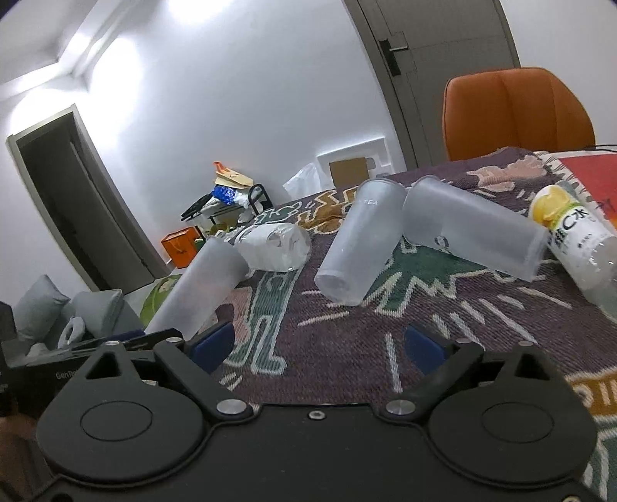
Based on this photo, what's the distance between the surface at [384, 94] and the surface at [435, 403]? I need it in metres. Digits only.
Answer: 1.680
What is the true 3D distance from the surface at [533, 108] to the surface at [490, 130]? I need it in metres. Digits only.
Answer: 0.163
How much farther from the viewer is the surface at [354, 15] than the surface at [435, 403]? I need it in metres. Digits only.
Answer: 1.087
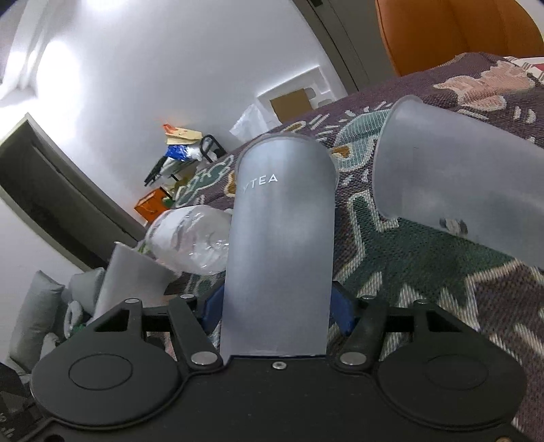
Based on this photo, what's the distance between the surface at [324, 230] and the surface at [296, 162]? I need it in metres. Digits only.
Answer: 0.040
What is the true 3D distance from the surface at [137, 333] to the surface at [160, 271]? I need it in metres. Digits only.
Answer: 0.202
How much farther from the viewer is the surface at [160, 271] than the surface at [324, 230]? I need it in metres. Digits only.
Answer: 0.126
